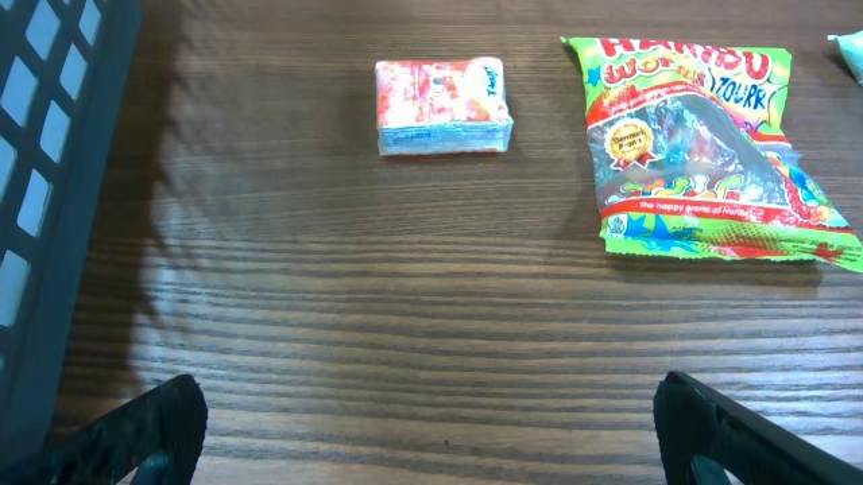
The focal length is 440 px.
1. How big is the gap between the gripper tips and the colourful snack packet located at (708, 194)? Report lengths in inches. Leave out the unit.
7.3
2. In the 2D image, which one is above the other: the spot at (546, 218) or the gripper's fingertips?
the spot at (546, 218)
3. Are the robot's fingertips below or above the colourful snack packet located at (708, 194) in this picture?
below
